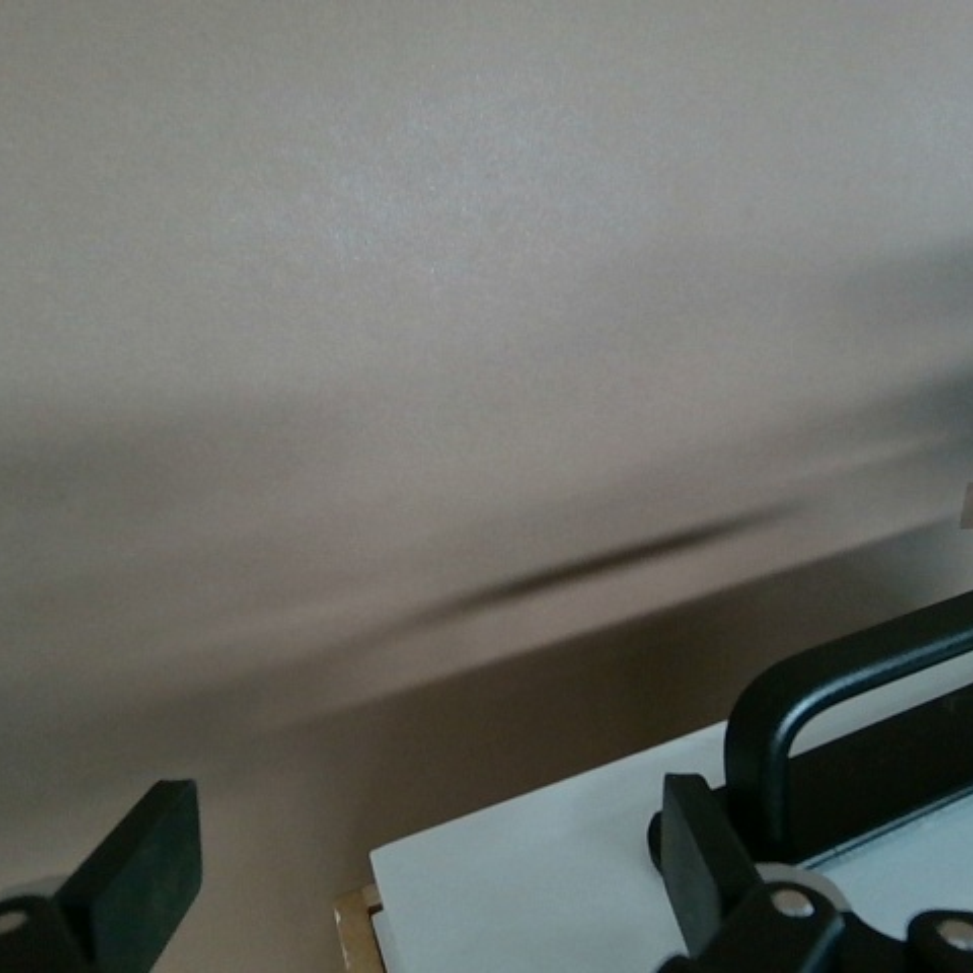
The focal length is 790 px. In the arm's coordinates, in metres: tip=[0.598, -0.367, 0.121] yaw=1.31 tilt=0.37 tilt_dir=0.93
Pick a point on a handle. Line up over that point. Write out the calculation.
Handle: at (903, 669)
Where the gripper would land: (333, 592)
Gap right in the image ≈ 0.096 m
Gap up in the image ≈ 0.023 m (as if seen from straight overhead; perspective puts the point's pixel below the landing spot)
Image right, in the arm's axes = (cos(yaw), sin(yaw)) = (cos(1.31), sin(1.31)) = (0.258, 0.966)
Image up, in the arm's axes = (-sin(yaw), cos(yaw)) = (-0.966, 0.258)
Move = gap right × image right + gap up × image up = 0.096 × (0.258, 0.966) + 0.023 × (-0.966, 0.258) = (0.003, 0.099) m
New position = tip + move = (0.598, -0.367) + (0.003, 0.099) = (0.601, -0.268) m
Length of the move = √(0.003² + 0.099²) = 0.099 m
Lined up already (within 0.02 m)? 0.099 ≥ 0.02, so no
